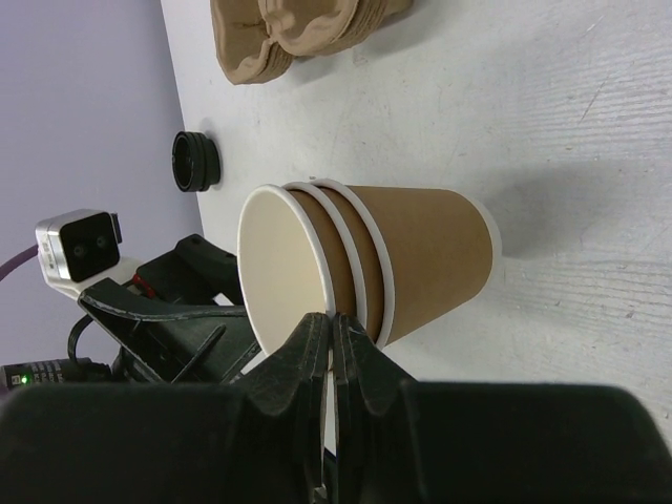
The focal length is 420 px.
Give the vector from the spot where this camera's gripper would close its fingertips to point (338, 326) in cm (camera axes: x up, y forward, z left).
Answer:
(-0.4, -2.4, -0.4)

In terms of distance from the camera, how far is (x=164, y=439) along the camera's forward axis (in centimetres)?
3.0

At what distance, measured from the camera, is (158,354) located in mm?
246

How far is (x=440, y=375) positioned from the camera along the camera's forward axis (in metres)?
0.330

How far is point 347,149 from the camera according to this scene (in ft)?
1.207

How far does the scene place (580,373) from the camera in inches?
9.25

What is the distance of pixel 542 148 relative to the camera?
22.6 cm

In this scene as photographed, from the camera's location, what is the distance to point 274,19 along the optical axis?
310 millimetres

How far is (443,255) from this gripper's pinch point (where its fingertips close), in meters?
0.061

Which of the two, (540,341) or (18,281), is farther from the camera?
(18,281)

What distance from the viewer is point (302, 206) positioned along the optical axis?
153 millimetres

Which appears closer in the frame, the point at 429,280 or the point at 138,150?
the point at 429,280

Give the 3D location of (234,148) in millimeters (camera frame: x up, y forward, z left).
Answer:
(140, 565, 136)

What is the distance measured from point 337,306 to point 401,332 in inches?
1.70

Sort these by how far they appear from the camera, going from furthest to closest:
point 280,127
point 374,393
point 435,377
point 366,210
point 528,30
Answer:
point 280,127 → point 435,377 → point 528,30 → point 366,210 → point 374,393

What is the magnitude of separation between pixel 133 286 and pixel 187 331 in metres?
0.073

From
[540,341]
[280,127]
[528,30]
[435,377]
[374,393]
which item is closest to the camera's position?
[374,393]

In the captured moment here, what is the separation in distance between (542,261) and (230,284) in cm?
20.9

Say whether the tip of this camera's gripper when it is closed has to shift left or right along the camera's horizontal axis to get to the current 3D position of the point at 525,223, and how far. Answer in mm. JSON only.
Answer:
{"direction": "right", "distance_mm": 117}

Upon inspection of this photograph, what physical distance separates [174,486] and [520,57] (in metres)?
0.259

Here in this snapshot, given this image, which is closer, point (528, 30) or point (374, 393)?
point (374, 393)

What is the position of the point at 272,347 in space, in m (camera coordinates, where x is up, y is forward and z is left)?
(-0.047, 0.203, 0.030)

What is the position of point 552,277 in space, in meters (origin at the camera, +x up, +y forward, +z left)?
(-0.016, 0.237, -0.127)

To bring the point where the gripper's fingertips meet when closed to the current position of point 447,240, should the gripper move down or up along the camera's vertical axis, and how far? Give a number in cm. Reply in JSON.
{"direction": "up", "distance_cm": 2.3}

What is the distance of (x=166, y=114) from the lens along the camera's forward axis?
0.758m

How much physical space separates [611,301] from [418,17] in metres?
0.212

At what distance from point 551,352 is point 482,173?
0.117 m
